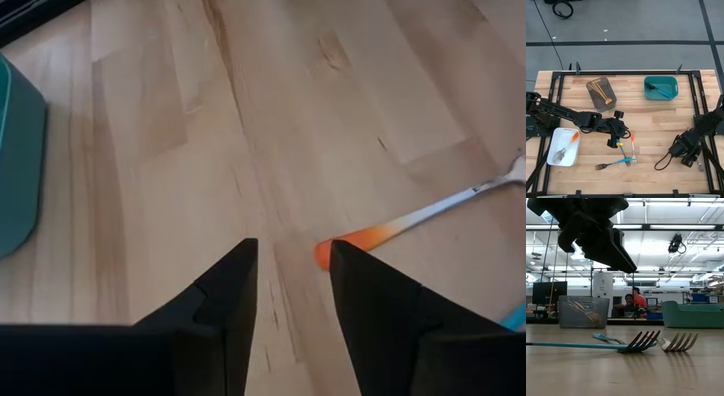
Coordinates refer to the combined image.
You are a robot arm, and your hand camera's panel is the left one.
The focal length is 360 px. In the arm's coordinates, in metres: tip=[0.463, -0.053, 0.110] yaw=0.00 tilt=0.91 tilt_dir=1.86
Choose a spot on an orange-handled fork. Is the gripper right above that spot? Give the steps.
Orange-handled fork: at (444, 205)
Going straight down, the gripper lands at: (355, 322)
Offset right in the picture: about 0.057 m
Offset up in the picture: about 0.058 m
Picture right, in the arm's axes = (cos(yaw), sin(yaw)) = (cos(0.00), sin(0.00)) = (1.000, 0.000)
Picture up, in the arm's axes = (-sin(yaw), cos(yaw)) = (0.000, 1.000)
Move = offset right * picture right + offset up * picture up = 0.057 * (1.000, 0.000) + 0.058 * (0.000, 1.000) = (0.057, 0.058) m
Goal = tip + move = (0.463, -0.053) + (0.057, 0.058) = (0.520, 0.005) m
Length of the move = sqrt(0.057^2 + 0.058^2) = 0.081 m
Lined up (within 0.02 m)? 0.081 >= 0.02, so no
